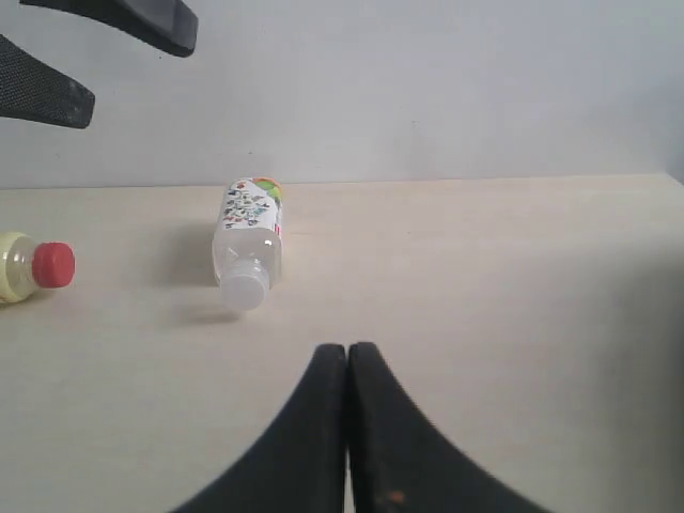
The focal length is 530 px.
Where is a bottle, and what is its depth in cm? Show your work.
Location: (248, 245)
Edge pixels: (213, 244), (281, 244)
Size in pixels = 281 - 213 = 68 px
Real size ≈ 5.7 cm
Depth = focal length · real size / size in pixels = 530 · 5.7 / 68 = 44.4 cm
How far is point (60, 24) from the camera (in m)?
0.599
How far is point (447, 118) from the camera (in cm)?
66.2
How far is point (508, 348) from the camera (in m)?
0.425
